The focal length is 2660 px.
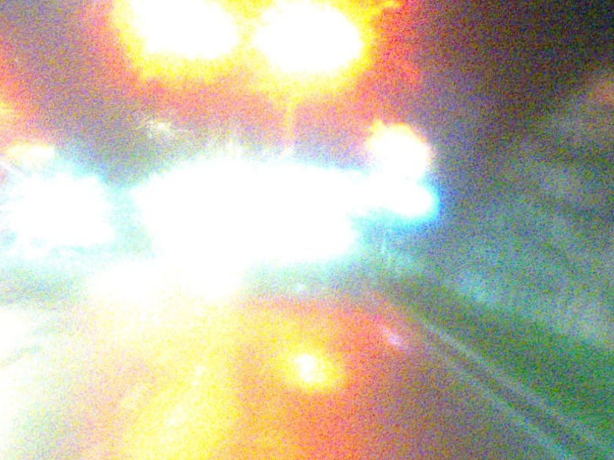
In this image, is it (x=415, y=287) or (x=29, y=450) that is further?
(x=415, y=287)

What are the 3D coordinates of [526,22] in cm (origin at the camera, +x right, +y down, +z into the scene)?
(571, -535, 6902)

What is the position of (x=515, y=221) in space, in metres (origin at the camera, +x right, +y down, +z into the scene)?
(5.42, -0.21, 68.91)

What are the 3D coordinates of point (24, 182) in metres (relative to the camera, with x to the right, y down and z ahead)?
(-8.31, -1.39, 78.41)

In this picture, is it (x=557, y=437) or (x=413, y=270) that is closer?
(x=557, y=437)

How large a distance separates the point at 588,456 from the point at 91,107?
62252 mm

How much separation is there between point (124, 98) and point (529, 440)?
60.7 m

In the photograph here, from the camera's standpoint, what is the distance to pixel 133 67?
78676 millimetres

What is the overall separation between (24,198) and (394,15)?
14.8 meters

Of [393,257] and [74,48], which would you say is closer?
[393,257]

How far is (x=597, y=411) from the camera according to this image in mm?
20191

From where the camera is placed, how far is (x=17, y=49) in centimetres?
7833

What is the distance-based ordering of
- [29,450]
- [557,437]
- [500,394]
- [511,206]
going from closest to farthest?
[29,450]
[557,437]
[500,394]
[511,206]

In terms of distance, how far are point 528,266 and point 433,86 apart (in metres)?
5.25

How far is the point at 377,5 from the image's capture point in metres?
69.0

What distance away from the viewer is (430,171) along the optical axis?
6920cm

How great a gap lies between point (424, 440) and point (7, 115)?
61079 mm

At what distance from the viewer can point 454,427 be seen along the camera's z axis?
1918 centimetres

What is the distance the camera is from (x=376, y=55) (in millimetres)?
69077

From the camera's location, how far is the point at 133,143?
258 ft

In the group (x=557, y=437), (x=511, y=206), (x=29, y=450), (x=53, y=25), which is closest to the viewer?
(x=29, y=450)

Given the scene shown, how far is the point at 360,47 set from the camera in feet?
227

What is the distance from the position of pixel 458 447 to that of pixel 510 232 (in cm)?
5111
